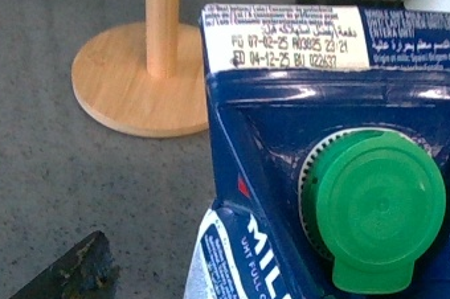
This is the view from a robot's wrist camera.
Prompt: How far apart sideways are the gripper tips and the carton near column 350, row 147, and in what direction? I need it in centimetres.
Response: 0.6 centimetres to the right

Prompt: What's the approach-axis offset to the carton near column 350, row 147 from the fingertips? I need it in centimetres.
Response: 1.3 centimetres

